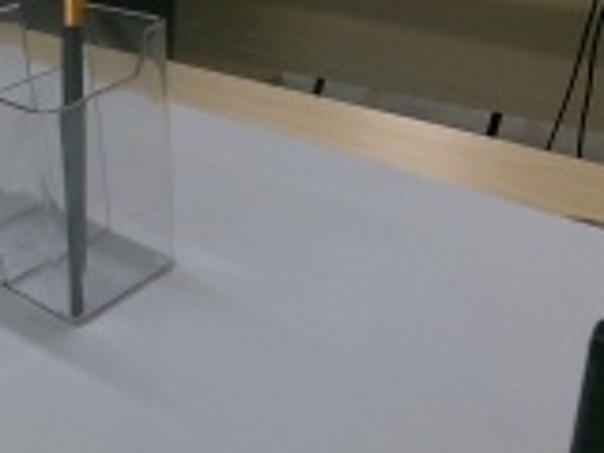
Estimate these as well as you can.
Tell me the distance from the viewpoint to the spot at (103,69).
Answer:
~30.4cm.
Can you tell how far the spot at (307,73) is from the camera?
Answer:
~175.5cm.
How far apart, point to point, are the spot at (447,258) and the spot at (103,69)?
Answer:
~15.3cm.
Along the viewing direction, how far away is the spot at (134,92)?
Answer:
~28.1cm.
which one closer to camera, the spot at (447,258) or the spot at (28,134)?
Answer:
The spot at (28,134).
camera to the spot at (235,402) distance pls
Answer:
~26.4cm.
